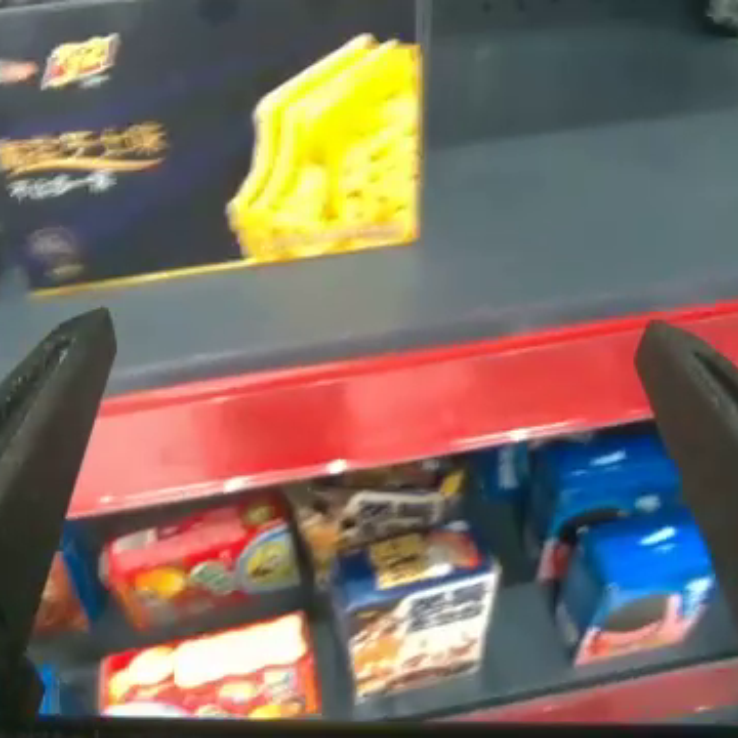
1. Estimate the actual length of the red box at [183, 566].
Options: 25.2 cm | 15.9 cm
15.9 cm
